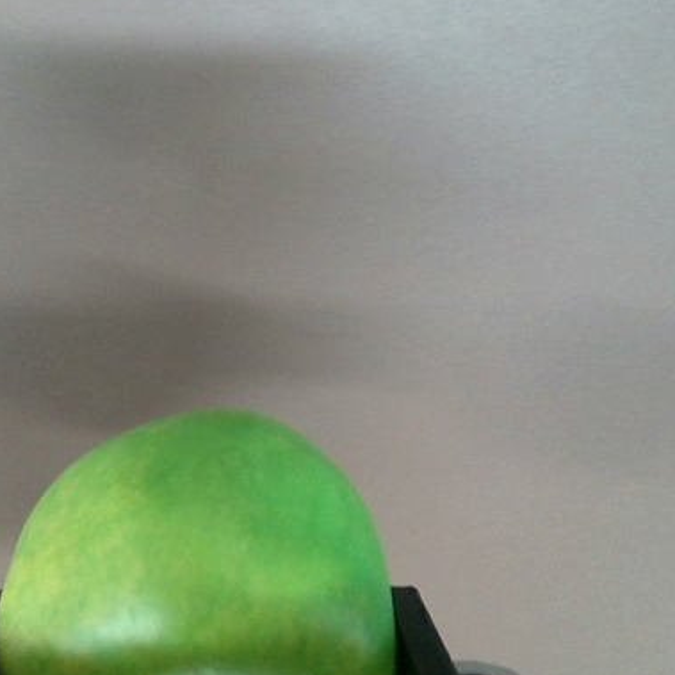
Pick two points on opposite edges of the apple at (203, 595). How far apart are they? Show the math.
Physical span ≈ 7.2 cm
Endpoints: (2, 595), (389, 595)
Apparent span = 389 − 2 = 387 px
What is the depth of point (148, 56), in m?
0.26
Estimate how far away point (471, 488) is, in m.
0.33
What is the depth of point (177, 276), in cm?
29.9
